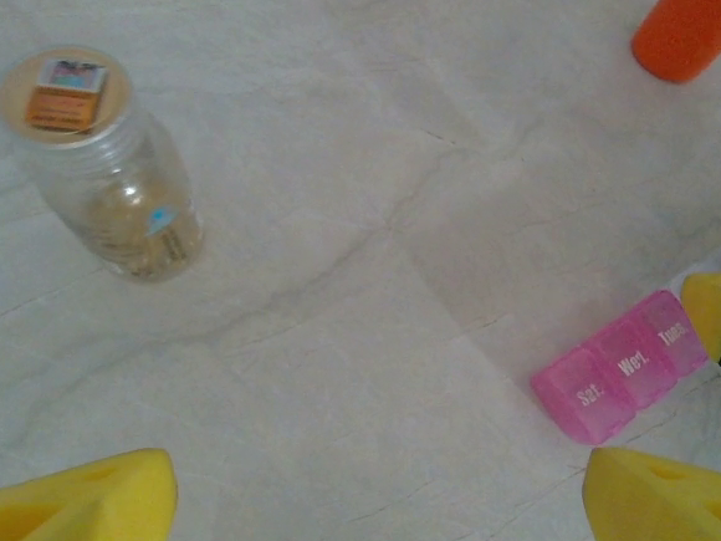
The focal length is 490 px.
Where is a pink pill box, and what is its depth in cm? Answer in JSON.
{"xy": [627, 366], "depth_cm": 22.4}
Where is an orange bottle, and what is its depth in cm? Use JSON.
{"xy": [690, 26], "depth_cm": 29.5}
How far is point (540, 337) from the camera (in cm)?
24.8
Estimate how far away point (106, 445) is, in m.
0.202
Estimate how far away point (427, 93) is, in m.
0.294
